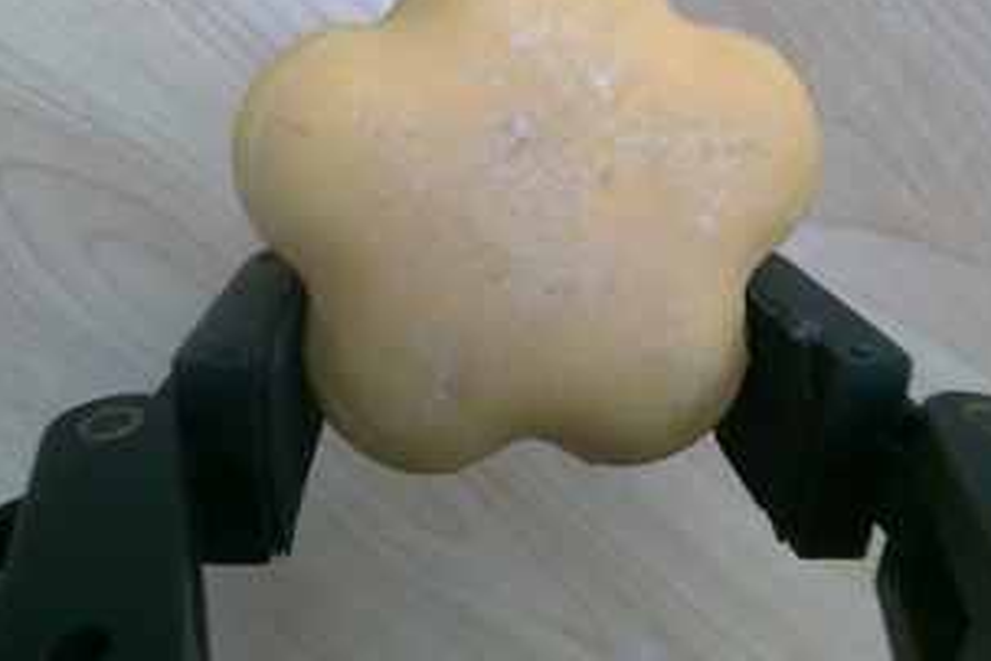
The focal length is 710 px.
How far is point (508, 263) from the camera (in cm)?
6.9
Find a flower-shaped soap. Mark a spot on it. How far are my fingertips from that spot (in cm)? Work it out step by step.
Where the fingertips would meet: pixel (526, 309), depth ~ 11.2 cm
Flower-shaped soap: pixel (524, 152), depth ~ 6.7 cm
Ahead = object depth - fingertip depth = 6.7 - 11.2 = -4.5 cm
Right of the fingertips ~ -0.4 cm
Down from the fingertips ~ -1.7 cm
Straight-line distance = sqrt(ahead**2 + right**2 + down**2) = sqrt((-4.5)**2 + (-0.4)**2 + (-1.7)**2) = 4.8 cm
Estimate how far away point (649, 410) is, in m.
0.07
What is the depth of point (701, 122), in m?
0.07
